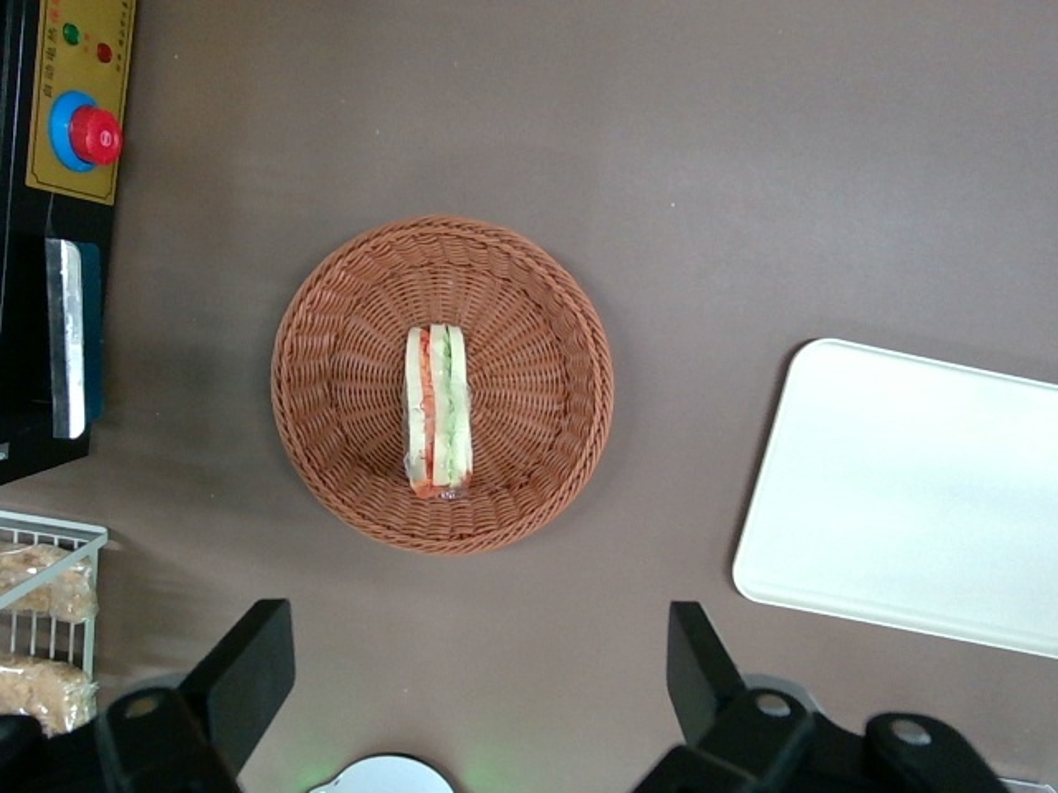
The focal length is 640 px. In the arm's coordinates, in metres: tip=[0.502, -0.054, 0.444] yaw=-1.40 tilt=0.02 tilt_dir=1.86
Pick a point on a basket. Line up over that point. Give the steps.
Basket: at (475, 276)
Spot straight below the gripper: (528, 383)
Error right in the image ≈ -0.046 m
Error up in the image ≈ 0.096 m
Image right, in the arm's axes = (cos(yaw), sin(yaw)) = (cos(-1.40), sin(-1.40)) = (0.170, -0.985)
Image up, in the arm's axes = (-sin(yaw), cos(yaw)) = (0.985, 0.170)
Move = error right × image right + error up × image up = -0.046 × (0.170, -0.985) + 0.096 × (0.985, 0.170) = (0.087, 0.062) m
New position = tip + move = (0.502, -0.054) + (0.087, 0.062) = (0.589, 0.008) m
Length of the move = √(0.087² + 0.062²) = 0.107 m
Lined up already (within 0.02 m)? 0.107 ≥ 0.02, so no
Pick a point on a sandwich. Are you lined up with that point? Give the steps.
Sandwich: at (438, 463)
Spot straight below the gripper: (528, 383)
Error right in the image ≈ -0.068 m
Error up in the image ≈ -0.050 m
Image right, in the arm's axes = (cos(yaw), sin(yaw)) = (cos(-1.40), sin(-1.40)) = (0.170, -0.985)
Image up, in the arm's axes = (-sin(yaw), cos(yaw)) = (0.985, 0.170)
Move = error right × image right + error up × image up = -0.068 × (0.170, -0.985) + (-0.050) × (0.985, 0.170) = (-0.061, 0.058) m
New position = tip + move = (0.502, -0.054) + (-0.061, 0.058) = (0.441, 0.004) m
Length of the move = √((-0.061)² + 0.058²) = 0.084 m
Lined up (within 0.02 m)? 0.084 ≥ 0.02, so no
